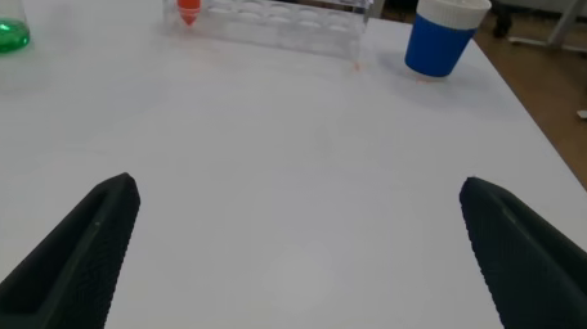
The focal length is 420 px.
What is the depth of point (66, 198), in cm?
29.2
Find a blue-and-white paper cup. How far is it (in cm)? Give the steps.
Location: (453, 8)
Endpoints: (414, 24), (470, 38)
Size in pixels = sqrt((470 - 414)^2 + (38 - 24)^2) = 58 px
Physical size: about 6.3 cm
Distance = focal length * physical size / size in pixels = 420 * 6.3 / 58 = 45.6 cm
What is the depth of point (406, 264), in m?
0.289
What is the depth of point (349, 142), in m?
0.387
